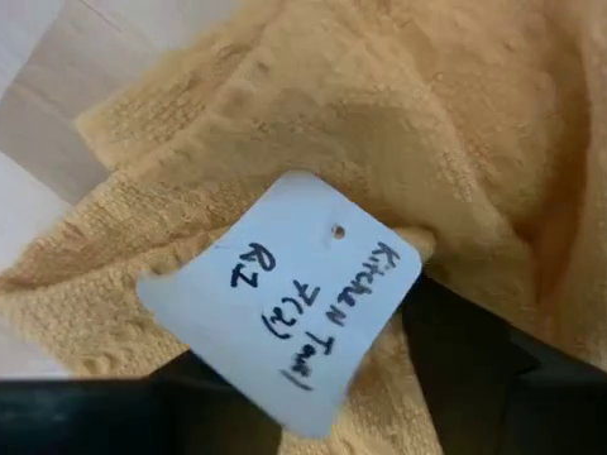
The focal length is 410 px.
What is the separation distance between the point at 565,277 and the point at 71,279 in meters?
0.117

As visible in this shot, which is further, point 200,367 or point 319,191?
point 319,191

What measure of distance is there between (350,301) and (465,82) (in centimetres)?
5.2

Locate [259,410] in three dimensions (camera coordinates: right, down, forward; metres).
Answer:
(-0.008, 0.032, 0.071)

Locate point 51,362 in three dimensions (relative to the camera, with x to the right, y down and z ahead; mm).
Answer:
(-64, 34, 103)

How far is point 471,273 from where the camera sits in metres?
0.097

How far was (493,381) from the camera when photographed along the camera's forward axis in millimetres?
64

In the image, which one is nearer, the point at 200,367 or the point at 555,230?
the point at 200,367

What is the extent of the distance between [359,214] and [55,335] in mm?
77

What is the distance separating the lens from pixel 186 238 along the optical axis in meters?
0.093

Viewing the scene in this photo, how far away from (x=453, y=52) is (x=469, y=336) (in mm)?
57

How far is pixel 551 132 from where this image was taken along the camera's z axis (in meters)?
0.086

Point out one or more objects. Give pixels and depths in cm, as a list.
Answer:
- white paper tag (287, 297): 7.9 cm

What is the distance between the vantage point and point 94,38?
0.078 metres

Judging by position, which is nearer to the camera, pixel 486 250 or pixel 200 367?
pixel 200 367

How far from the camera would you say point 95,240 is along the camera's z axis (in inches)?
3.63

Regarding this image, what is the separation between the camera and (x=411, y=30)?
81mm

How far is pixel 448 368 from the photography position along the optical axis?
3.10 inches
